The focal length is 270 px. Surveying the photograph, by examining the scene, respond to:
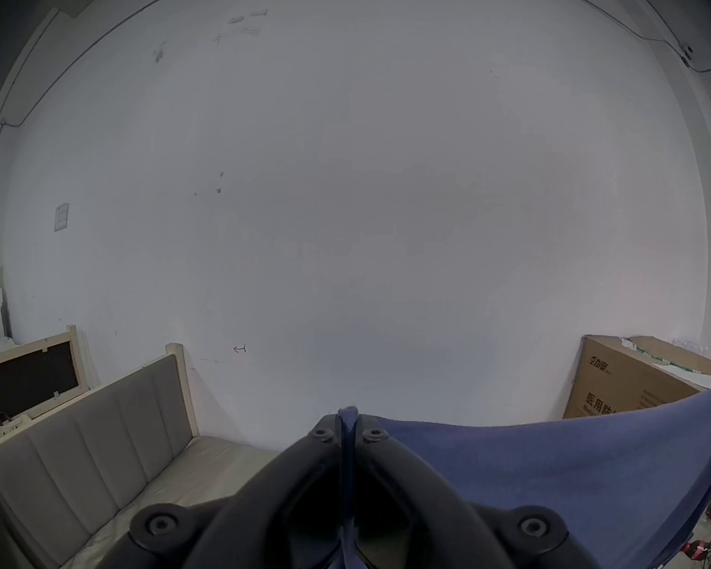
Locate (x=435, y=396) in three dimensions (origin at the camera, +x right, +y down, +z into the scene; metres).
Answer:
(0.268, 0.370, 0.804)

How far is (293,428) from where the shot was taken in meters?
0.853

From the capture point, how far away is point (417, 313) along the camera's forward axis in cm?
79.1

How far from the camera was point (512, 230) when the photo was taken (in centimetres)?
74.4

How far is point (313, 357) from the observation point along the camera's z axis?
827mm

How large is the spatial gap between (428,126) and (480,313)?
622 millimetres

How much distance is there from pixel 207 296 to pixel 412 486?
3.115ft

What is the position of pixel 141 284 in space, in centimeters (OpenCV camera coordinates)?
(-87.0, -1.3, 84.9)

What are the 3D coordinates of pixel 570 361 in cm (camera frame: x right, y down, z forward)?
(81.5, 27.5, 75.3)

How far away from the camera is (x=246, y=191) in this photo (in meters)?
0.803

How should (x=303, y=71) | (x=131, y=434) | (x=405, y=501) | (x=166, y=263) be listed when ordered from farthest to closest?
(x=166, y=263) > (x=303, y=71) > (x=131, y=434) > (x=405, y=501)

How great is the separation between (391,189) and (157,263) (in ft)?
2.939

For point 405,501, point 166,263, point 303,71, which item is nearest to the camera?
point 405,501

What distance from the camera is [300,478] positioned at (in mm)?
60

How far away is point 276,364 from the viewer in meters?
0.840

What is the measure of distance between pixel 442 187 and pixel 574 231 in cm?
51.1

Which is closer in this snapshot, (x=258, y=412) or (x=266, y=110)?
(x=266, y=110)

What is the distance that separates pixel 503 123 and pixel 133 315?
1.606 meters

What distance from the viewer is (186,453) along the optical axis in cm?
72.1

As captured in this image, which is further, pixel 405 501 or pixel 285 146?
pixel 285 146

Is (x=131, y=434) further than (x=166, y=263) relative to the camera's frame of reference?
No

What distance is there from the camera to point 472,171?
0.740 metres

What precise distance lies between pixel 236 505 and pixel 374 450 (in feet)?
0.155
